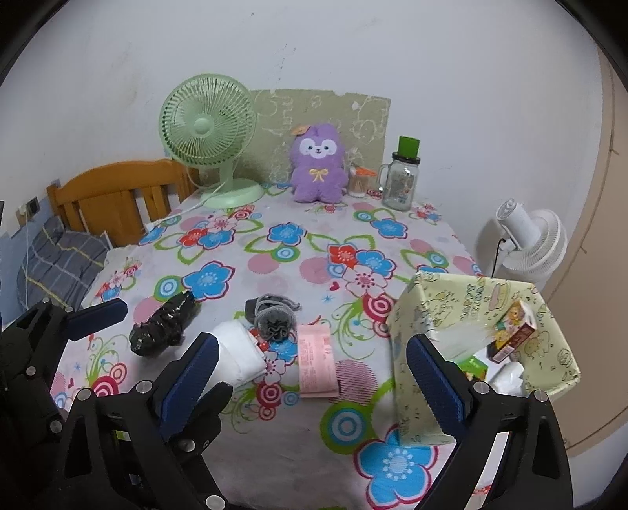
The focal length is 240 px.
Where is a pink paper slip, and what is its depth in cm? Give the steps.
Position in the image: (317, 363)
Edge pixels: (297, 362), (334, 360)
Span in pixels = √((334 - 297)² + (362 - 360)²) = 37 px
Physical span ≈ 4.0 cm
Distance = focal length · physical span / span in pixels = 240 · 4.0 / 37 = 25.9 cm
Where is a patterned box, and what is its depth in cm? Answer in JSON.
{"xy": [451, 310], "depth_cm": 24.7}
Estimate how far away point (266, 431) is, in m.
0.191
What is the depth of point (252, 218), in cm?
51.0
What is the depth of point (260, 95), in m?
0.529
